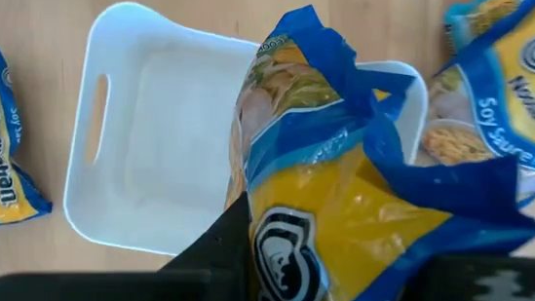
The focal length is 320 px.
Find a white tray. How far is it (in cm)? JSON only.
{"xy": [145, 195], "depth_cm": 26.0}
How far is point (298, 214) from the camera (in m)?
0.065
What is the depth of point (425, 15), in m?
0.258
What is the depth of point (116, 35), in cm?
24.7
